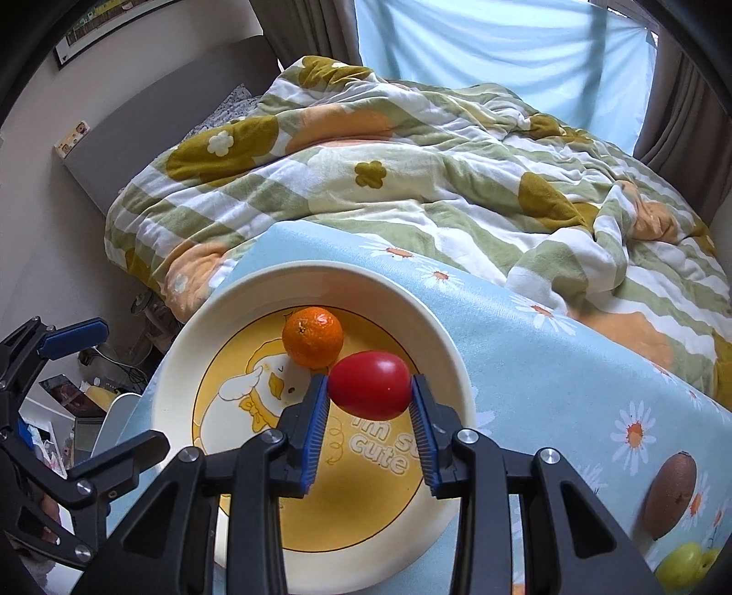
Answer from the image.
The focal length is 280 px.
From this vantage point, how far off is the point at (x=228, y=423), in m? 0.164
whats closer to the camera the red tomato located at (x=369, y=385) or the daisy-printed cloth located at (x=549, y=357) red tomato
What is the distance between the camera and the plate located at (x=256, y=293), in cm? 18.6
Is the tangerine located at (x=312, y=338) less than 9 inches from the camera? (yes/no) yes
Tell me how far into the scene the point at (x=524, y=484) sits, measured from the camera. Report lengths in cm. 6.3
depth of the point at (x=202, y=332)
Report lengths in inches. 7.0
